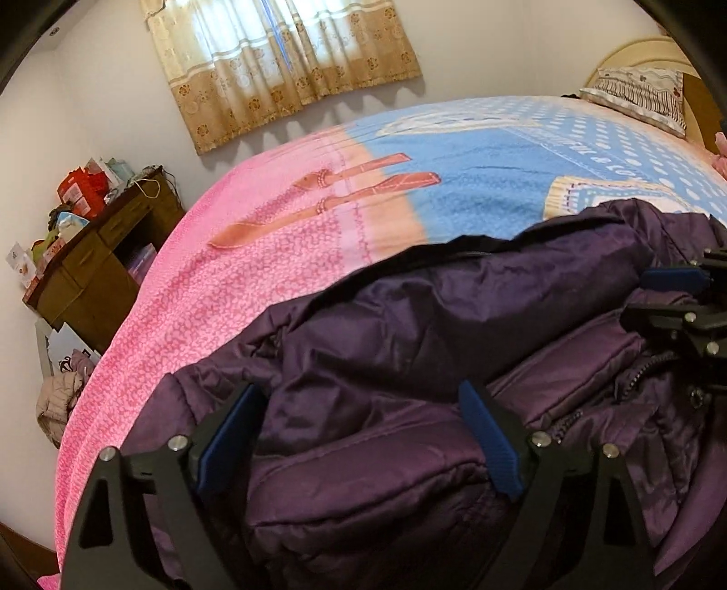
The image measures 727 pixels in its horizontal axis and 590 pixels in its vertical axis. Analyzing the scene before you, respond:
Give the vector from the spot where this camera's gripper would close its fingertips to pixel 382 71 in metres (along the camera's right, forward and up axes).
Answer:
(0.160, 0.990, 1.357)

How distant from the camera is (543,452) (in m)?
0.062

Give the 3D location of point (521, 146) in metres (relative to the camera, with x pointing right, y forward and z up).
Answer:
(0.282, 0.347, 0.277)

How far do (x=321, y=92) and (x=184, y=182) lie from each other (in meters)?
1.040

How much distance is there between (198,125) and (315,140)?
3.515 feet

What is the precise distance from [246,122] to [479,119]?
134.0 centimetres

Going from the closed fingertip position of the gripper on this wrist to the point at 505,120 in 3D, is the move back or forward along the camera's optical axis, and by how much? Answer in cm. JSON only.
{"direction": "forward", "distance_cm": 33.5}

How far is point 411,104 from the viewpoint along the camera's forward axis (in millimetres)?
1313

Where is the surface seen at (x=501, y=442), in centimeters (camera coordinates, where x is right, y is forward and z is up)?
(4.7, 7.3, -4.1)

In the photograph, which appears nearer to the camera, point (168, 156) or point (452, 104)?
point (452, 104)

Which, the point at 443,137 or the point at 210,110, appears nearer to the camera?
the point at 443,137

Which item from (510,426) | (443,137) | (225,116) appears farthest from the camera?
(225,116)

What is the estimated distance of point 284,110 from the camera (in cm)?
124.9

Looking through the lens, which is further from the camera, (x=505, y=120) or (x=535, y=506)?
(x=505, y=120)

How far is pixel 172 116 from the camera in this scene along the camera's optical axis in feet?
3.642

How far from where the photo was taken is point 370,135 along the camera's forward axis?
1.926 ft

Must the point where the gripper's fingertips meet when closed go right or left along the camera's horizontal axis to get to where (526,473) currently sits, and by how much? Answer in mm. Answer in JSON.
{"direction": "right", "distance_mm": 49}

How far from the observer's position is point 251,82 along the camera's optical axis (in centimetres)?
108.2

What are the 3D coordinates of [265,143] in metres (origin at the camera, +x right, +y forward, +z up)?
(-0.537, 1.418, 1.019)

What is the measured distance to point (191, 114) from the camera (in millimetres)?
1114

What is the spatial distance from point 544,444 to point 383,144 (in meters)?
0.571

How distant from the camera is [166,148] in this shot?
4.088ft

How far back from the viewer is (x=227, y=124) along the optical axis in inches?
48.42

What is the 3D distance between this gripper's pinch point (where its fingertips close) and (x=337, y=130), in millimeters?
864

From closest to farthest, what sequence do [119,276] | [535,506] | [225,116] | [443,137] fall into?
1. [535,506]
2. [443,137]
3. [119,276]
4. [225,116]

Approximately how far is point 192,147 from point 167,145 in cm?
18.4

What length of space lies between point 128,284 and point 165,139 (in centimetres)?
96.1
